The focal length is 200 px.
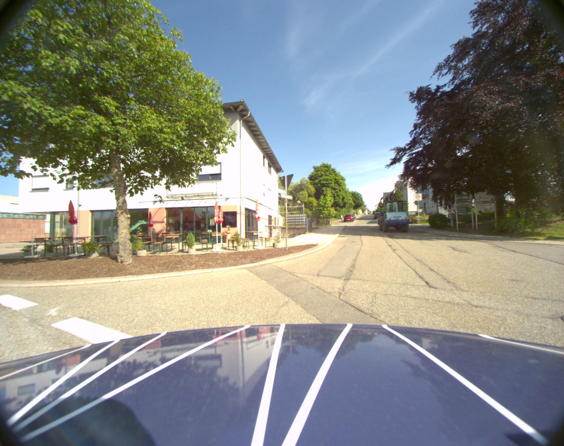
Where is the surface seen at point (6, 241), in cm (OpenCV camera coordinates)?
(-3073, 180, 2203)

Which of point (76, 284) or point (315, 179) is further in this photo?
point (315, 179)

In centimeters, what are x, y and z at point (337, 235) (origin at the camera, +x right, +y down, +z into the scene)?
(402, 76, 1465)

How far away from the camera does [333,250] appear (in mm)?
8930

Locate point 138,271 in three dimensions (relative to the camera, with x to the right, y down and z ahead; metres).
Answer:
(-4.57, 1.47, 6.26)

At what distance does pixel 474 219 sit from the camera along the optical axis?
1732 centimetres

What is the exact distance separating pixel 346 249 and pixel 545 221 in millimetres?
14113

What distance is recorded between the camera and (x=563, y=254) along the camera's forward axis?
7.00 m

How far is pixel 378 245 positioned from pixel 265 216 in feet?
38.1

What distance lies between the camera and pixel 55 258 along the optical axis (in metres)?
8.08

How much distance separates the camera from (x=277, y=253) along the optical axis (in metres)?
8.98

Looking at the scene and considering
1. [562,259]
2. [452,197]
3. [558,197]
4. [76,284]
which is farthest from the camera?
[452,197]

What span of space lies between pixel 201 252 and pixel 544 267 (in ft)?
37.5

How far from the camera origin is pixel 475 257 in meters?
6.94

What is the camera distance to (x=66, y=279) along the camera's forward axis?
580 centimetres

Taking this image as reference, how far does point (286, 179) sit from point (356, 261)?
4637mm

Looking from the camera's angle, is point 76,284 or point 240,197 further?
point 240,197

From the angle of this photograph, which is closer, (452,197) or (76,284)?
(76,284)

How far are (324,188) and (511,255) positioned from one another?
28.2 meters

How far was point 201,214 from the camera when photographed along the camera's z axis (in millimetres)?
18526

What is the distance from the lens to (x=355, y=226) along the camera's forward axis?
22.2 m

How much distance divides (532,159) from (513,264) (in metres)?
9.59

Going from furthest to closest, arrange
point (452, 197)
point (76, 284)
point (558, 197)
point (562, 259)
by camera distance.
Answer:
point (452, 197)
point (558, 197)
point (562, 259)
point (76, 284)
